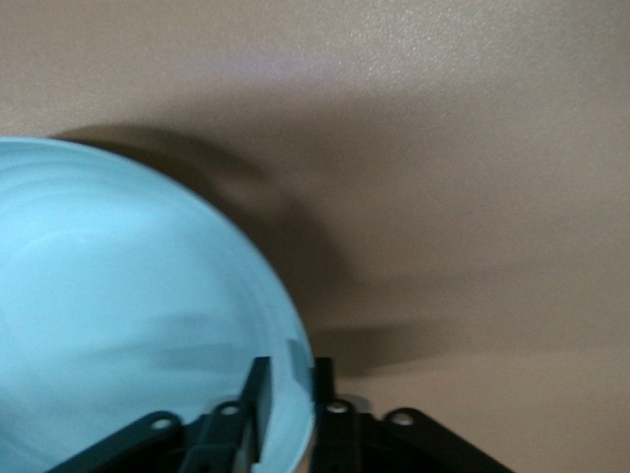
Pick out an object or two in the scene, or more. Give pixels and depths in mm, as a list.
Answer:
- blue plate (129,316): 169 mm

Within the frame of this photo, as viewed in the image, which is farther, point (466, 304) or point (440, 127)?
point (466, 304)

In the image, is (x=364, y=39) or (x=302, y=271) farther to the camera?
(x=302, y=271)

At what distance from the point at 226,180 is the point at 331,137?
1.74 inches

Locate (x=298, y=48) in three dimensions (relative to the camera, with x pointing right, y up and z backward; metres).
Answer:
(-0.006, 0.066, -0.131)

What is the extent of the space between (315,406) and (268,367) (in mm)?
36

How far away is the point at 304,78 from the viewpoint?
0.441ft

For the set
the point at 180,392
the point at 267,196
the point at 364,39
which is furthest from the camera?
the point at 180,392

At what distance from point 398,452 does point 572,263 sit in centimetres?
10.5

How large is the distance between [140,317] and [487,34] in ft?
0.578

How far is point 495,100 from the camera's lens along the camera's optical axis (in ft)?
0.435

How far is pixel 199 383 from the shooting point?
0.178 meters

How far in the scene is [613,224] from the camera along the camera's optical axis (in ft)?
0.473

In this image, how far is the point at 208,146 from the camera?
0.479 feet

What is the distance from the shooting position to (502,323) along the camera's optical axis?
16.2 cm

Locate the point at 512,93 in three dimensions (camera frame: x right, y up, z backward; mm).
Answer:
(68, 50, -131)

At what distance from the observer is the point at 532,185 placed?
142 mm

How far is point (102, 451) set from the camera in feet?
0.319
